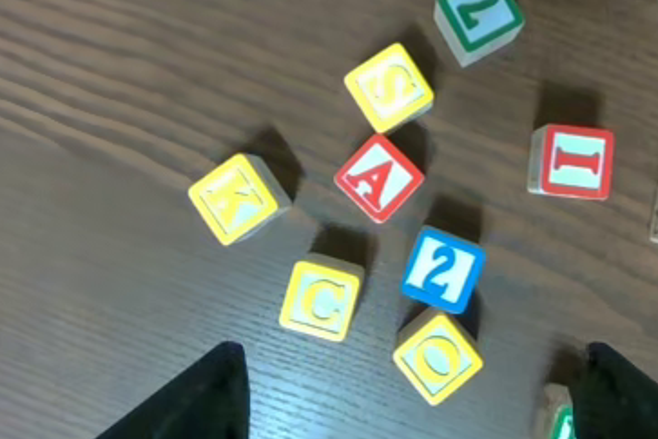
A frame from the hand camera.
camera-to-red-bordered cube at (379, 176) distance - 0.256 m
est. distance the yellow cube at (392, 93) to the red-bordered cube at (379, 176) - 0.037 m
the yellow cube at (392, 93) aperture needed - 0.030 m
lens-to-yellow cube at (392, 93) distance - 0.258 m
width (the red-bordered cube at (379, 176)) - 0.029 m
